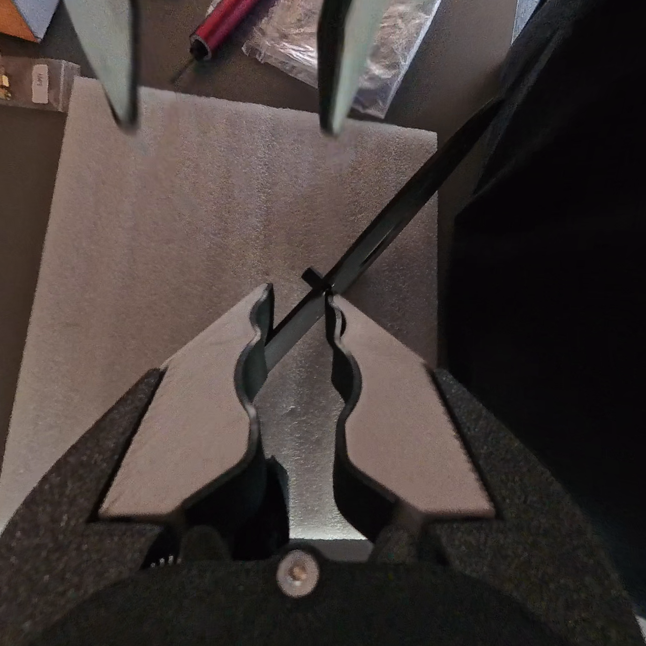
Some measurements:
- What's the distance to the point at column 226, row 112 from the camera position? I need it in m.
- about 0.290 m
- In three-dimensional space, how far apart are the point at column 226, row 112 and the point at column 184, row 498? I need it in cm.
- about 30.2 cm
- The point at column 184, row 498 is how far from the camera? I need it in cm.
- about 6.3 cm
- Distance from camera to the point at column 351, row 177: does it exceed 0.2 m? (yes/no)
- yes
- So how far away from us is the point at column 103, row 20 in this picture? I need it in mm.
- about 82 mm
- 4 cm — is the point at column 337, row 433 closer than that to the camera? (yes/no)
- no
